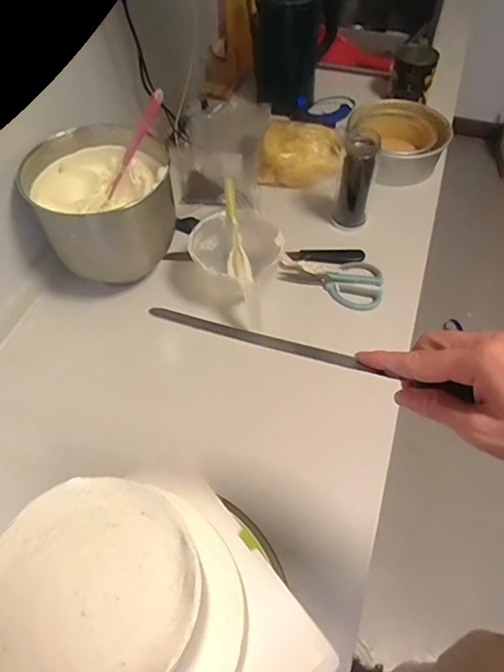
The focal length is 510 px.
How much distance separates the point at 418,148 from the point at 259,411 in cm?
72.2

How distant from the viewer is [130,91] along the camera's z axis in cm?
103.1

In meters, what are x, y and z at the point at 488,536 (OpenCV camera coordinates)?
(0.654, 0.554, 1.413)

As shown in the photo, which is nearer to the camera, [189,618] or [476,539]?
[189,618]

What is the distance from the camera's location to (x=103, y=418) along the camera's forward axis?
73.1 centimetres

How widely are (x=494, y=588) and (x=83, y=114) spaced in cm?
158.0

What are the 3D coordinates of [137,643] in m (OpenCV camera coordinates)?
(-0.072, 0.195, 0.324)

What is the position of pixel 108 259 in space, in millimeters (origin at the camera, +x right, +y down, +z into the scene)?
(-231, -123, 822)

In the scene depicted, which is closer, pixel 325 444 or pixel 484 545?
pixel 325 444

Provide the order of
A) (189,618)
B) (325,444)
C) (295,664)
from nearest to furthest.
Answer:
(189,618)
(295,664)
(325,444)

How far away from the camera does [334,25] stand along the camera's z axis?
1.45 metres

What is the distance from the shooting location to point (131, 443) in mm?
723

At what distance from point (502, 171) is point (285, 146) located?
5.619 ft

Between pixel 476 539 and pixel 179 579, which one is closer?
pixel 179 579

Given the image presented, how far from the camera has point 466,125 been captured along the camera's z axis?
7.931 feet

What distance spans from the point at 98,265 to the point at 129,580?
583 millimetres

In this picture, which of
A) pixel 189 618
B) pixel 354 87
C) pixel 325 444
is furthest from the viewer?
pixel 354 87

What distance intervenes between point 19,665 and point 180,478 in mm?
245

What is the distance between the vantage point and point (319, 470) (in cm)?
69.8

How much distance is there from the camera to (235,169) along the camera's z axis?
1.03 metres

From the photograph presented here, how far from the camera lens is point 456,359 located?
12.84 inches

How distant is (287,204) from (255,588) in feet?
2.39

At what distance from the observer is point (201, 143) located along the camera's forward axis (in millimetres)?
1146
